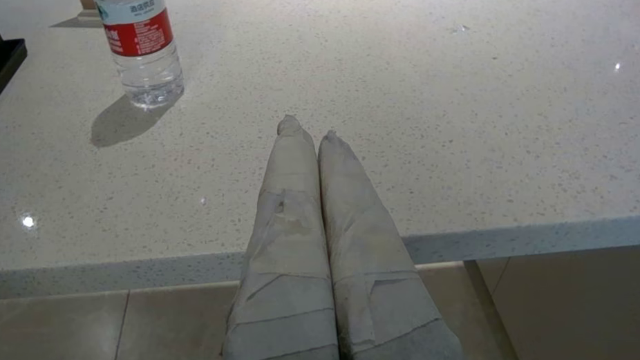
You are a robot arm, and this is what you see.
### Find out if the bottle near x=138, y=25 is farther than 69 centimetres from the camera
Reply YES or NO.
NO

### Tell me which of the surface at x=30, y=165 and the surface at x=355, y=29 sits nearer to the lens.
surface at x=30, y=165

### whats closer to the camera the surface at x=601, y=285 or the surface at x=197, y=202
surface at x=197, y=202

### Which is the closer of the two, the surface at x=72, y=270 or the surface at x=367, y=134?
surface at x=72, y=270

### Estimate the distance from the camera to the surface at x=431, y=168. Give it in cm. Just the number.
38.5

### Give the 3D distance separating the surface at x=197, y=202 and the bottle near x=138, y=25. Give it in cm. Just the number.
17.9

